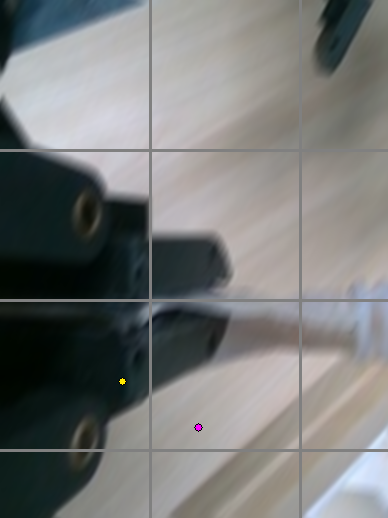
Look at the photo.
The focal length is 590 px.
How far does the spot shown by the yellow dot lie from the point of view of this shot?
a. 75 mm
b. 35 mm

a

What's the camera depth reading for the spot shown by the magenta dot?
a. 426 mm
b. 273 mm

b

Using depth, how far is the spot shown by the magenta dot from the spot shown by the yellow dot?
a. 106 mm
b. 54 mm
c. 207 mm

c

